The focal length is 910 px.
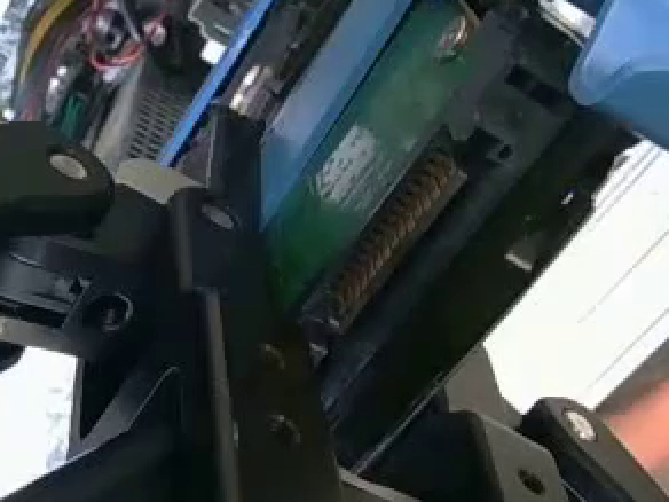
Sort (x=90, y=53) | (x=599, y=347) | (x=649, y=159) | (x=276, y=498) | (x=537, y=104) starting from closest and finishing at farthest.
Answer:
(x=276, y=498), (x=537, y=104), (x=90, y=53), (x=649, y=159), (x=599, y=347)

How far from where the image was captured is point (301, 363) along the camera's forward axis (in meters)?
0.096

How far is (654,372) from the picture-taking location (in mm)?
735

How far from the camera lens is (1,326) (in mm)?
106

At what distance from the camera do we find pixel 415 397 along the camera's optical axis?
0.407ft

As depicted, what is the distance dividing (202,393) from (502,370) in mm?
513

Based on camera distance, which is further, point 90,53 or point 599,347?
point 599,347

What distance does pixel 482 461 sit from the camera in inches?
3.85

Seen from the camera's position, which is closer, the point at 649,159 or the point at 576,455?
the point at 576,455

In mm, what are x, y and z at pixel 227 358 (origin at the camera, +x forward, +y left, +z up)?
(88, 10, -10)

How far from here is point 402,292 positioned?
0.121 meters

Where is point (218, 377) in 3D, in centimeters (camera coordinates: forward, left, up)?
(8.5, 1.1, -1.2)

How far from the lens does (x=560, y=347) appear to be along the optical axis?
0.573 m

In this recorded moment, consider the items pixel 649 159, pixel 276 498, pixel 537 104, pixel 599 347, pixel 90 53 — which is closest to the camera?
pixel 276 498

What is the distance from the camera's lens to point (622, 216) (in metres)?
0.523

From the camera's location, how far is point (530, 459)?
4.00 inches

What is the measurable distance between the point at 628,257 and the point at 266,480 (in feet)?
1.622

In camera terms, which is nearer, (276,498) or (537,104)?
(276,498)

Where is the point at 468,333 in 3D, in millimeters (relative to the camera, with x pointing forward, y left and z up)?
(120, -17, -11)

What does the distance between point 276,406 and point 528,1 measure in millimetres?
56

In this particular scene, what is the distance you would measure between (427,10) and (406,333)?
43 mm
